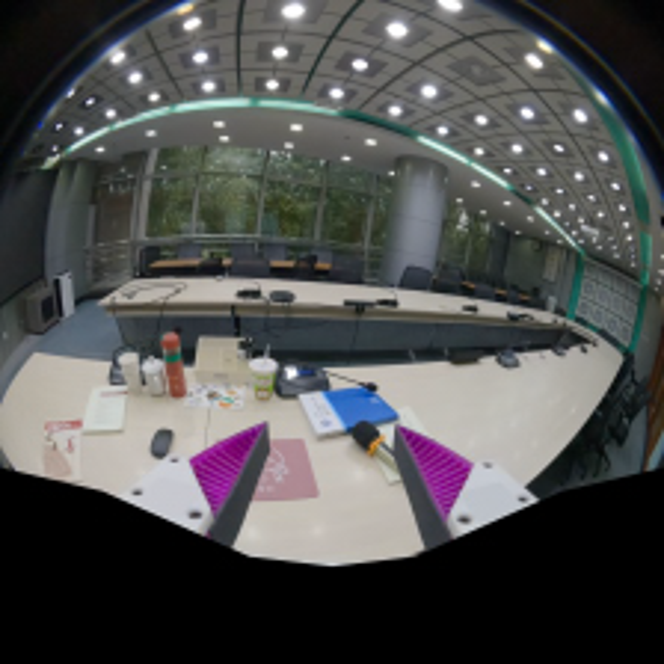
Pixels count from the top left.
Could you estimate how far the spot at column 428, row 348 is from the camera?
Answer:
The spot at column 428, row 348 sits about 311cm away.
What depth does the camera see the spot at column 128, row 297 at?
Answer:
The depth is 162cm.
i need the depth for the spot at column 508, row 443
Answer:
Around 74cm.
